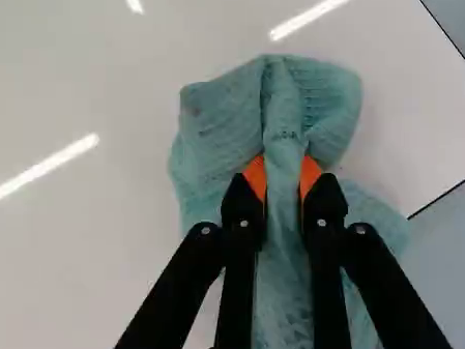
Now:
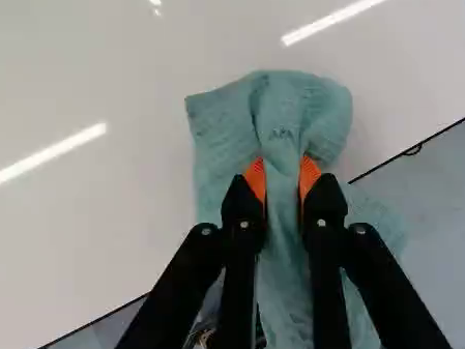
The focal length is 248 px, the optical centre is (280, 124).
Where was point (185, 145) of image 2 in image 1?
[115, 249]
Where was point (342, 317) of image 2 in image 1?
on the gripper
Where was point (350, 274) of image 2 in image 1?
on the gripper
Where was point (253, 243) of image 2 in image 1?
on the gripper
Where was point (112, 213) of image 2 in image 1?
[39, 334]
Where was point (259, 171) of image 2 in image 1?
moved
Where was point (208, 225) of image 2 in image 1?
on the gripper
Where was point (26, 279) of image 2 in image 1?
out of view
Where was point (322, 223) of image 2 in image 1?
on the gripper
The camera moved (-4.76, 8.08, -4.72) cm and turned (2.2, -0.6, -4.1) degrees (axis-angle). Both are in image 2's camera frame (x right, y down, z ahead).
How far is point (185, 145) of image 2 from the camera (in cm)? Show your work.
Match in image 1: (115, 249)
Lens distortion: small
Without the rotation = (115, 249) rotated by (-2.2, 0.6, 4.1) degrees = (107, 248)
Disparity in y = 248 − 145 = 103 px
Pixels from centre = 248 − 124 = 124 px
Depth = (focal length × move down − pixels from centre × move ahead) ÷ disparity = (248 × 8.08 − 124 × (-4.72)) ÷ 103 = (2003.84 − (-585.28)) ÷ 103 = 2589.12 ÷ 103 = 25.1 cm
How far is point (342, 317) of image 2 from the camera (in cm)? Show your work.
Match in image 1: it moves with the camera, so can't triangulate
Estimated depth ≈ 8.7 cm
